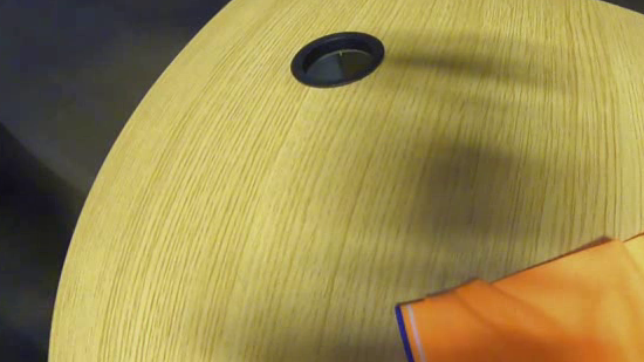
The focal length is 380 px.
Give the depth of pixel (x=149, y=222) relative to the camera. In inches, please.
Around 8.4 inches.
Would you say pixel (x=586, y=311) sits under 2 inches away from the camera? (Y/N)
N.
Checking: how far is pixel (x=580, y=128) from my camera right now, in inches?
Around 6.4 inches.
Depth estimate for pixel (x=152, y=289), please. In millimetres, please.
Around 192 millimetres.
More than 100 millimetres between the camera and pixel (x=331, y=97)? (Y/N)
Y.
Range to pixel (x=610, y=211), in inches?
Around 5.3 inches.
